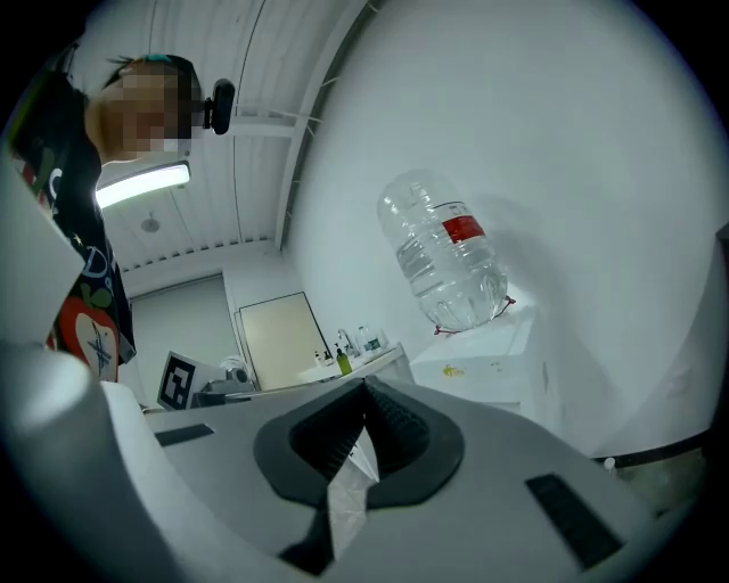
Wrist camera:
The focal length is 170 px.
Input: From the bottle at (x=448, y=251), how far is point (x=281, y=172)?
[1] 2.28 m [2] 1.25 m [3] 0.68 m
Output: 1
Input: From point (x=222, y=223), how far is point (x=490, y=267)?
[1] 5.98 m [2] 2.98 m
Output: 2
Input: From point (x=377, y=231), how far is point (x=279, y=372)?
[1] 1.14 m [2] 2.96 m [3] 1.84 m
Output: 3
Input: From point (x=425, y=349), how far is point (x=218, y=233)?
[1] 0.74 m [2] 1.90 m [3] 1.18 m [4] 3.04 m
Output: 4
